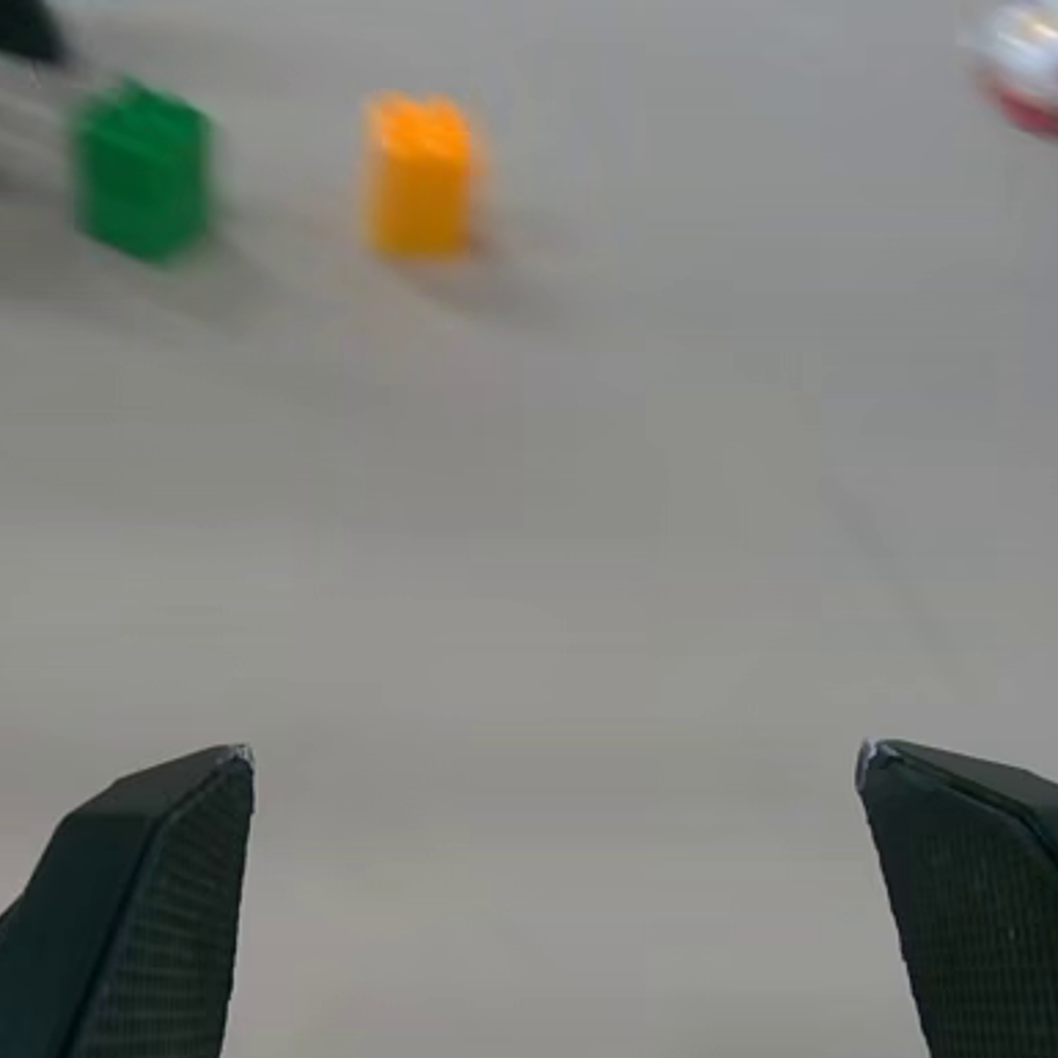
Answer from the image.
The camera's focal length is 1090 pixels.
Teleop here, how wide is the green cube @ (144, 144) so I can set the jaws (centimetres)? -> roughly 3.9 cm
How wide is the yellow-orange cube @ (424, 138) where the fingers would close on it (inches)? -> roughly 1.3 in
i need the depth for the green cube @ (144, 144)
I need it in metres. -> roughly 0.306 m
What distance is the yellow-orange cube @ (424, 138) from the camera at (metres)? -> roughly 0.338 m
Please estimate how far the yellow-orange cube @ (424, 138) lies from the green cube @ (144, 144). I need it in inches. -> roughly 3.4 in
